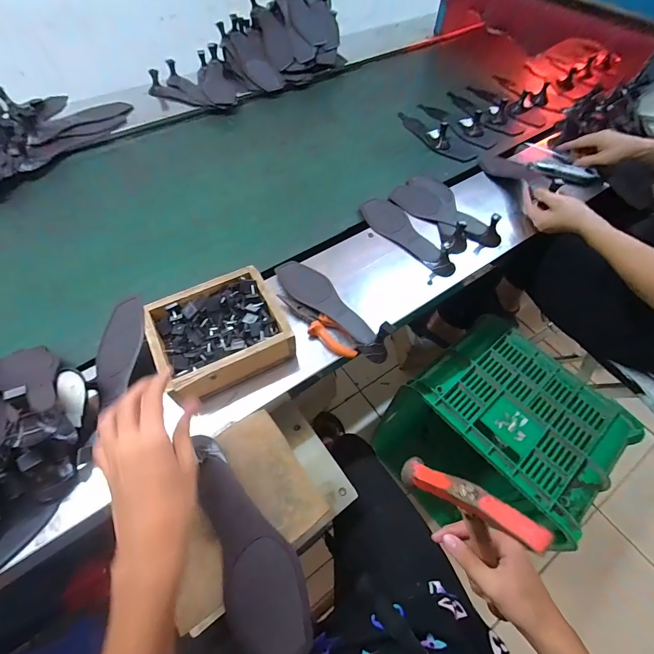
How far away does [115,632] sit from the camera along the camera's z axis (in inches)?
10.15

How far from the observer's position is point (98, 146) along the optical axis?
0.80 m

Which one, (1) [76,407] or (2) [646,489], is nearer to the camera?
(1) [76,407]

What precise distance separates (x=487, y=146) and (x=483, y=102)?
0.689 feet

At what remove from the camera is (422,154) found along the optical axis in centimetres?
82.7

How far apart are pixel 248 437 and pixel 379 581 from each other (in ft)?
0.86

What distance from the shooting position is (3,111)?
76.4cm

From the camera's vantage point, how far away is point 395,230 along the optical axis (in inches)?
26.51

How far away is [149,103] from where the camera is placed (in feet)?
3.06

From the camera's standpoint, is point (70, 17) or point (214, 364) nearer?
point (214, 364)

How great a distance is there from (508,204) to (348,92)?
596mm

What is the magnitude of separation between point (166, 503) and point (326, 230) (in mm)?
658

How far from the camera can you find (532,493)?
0.64 m

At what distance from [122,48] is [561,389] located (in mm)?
1932

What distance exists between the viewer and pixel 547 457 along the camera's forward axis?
26.50 inches

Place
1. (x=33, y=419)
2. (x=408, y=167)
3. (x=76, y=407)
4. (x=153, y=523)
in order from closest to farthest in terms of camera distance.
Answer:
(x=153, y=523)
(x=33, y=419)
(x=76, y=407)
(x=408, y=167)

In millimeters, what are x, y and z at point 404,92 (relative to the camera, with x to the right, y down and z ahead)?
(229, -695, 1032)

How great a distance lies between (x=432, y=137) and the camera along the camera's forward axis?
0.88m

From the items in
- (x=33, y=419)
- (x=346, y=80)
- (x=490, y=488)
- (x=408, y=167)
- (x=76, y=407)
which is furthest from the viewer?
(x=490, y=488)

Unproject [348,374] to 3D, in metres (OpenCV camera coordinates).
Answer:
(0.087, 0.192, 1.388)

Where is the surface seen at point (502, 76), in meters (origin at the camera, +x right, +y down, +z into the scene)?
(0.532, -0.763, 1.063)

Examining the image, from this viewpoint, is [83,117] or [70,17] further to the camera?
[70,17]

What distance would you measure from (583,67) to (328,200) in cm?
96.8
